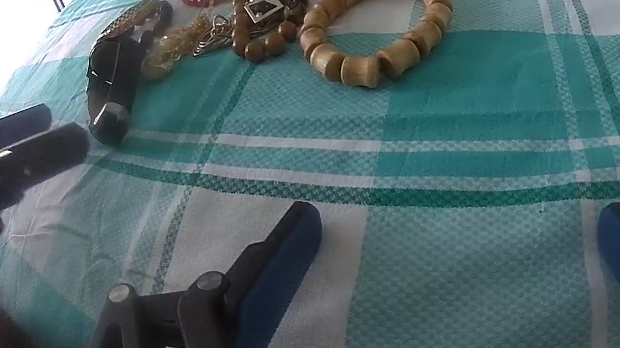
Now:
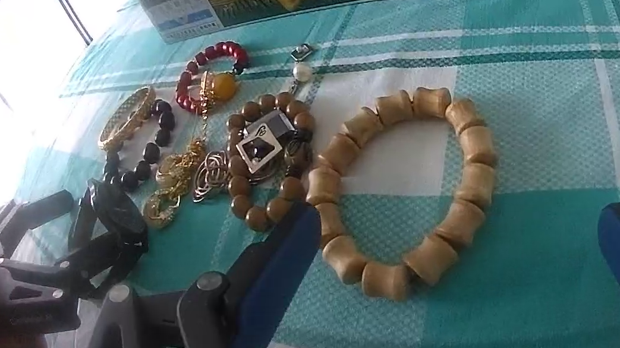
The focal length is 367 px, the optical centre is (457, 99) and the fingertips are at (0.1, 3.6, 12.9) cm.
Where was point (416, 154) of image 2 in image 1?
[389, 12]
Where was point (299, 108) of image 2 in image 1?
out of view
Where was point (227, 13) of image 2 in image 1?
out of view
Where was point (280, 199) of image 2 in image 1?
[278, 35]
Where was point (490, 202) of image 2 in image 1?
[445, 30]
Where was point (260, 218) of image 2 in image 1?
[258, 48]
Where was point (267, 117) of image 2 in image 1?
out of view
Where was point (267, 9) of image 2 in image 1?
out of view
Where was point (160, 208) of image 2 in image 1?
[162, 61]
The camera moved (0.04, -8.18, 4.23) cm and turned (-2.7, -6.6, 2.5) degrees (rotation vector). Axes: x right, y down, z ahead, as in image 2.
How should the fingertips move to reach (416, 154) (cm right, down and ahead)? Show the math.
Match in image 1: (389, 12)
Lens distortion: small
Corrected for the turn = (389, 12) rotated by (2.7, 6.6, -2.5) degrees = (427, -3)
Shift in y = -3 - 154 = -157 px
Pixels from centre = -3 - 99 = -102 px
Depth = (focal length × move down - pixels from centre × move ahead) / shift = (367 × (-8.18) - (-102) × 4.23) / (-157) = (-3002.06 - (-431.46)) / (-157) = -2570.6 / (-157) = 16.4 cm
Right of the camera = (x - centre x) × depth / focal length = (416 - 457) × 16.4 / 367 = -1.8 cm
Down from the camera = (y - centre y) × depth / focal length = (154 - 99) × 16.4 / 367 = 2.5 cm
From the fingertips = (right, down, depth) - fingertips = (-1.8, 2.5, 16.4) - (0.1, 3.6, 12.9) = (-1.9, -1.1, 3.5) cm
If I closed now, would that point be between the fingertips? no
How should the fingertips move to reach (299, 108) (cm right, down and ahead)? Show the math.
Match in image 1: out of view, so can't triangulate
Estimated depth ≈ 17.5 cm
Right of the camera ≈ -8.1 cm
Down from the camera ≈ 0.4 cm
From the fingertips = (right, down, depth) - fingertips = (-8.1, 0.4, 17.5) - (0.1, 3.6, 12.9) = (-8.2, -3.2, 4.6) cm
If I closed now, would that point be between the fingertips? no
